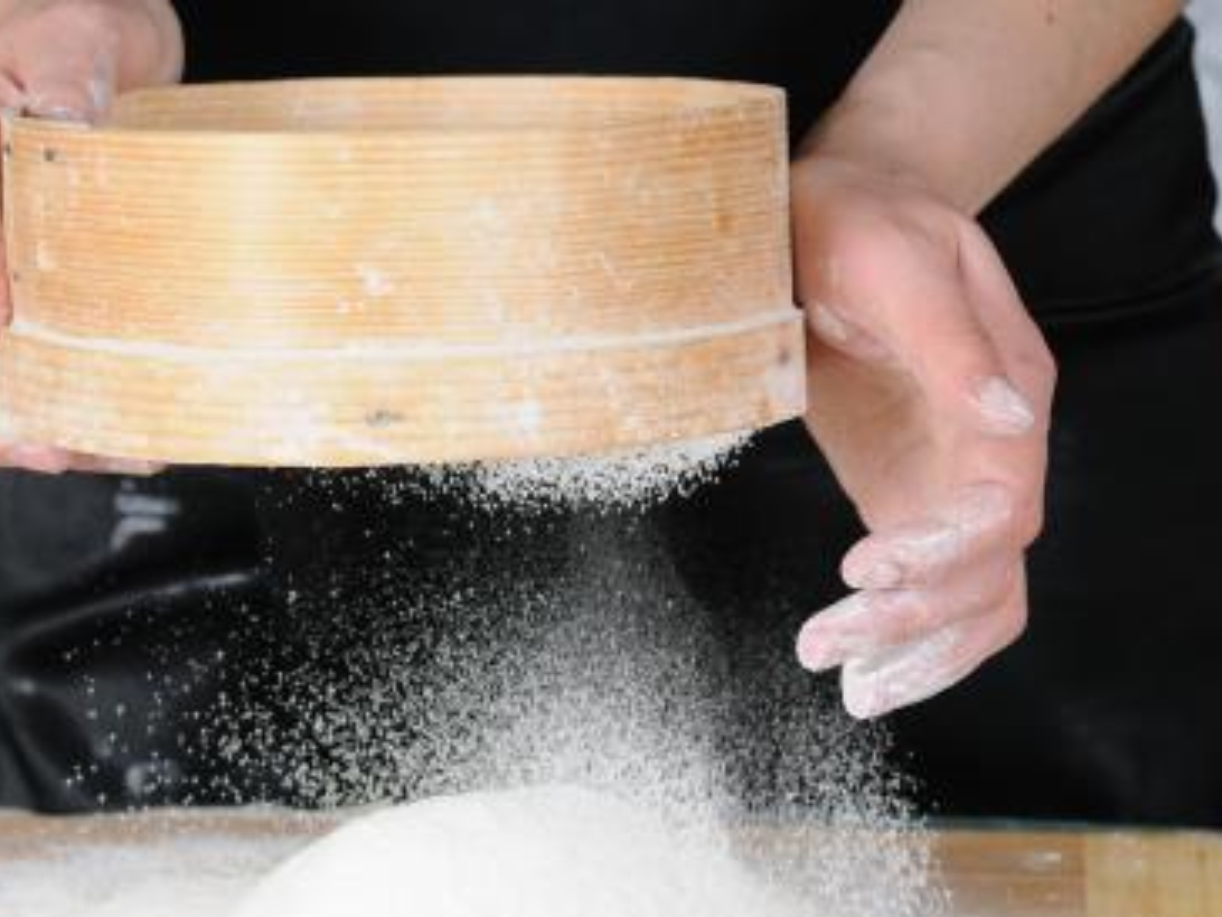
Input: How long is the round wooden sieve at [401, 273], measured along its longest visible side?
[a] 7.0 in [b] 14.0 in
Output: a
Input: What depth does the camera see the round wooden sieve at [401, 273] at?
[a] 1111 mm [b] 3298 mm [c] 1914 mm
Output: a
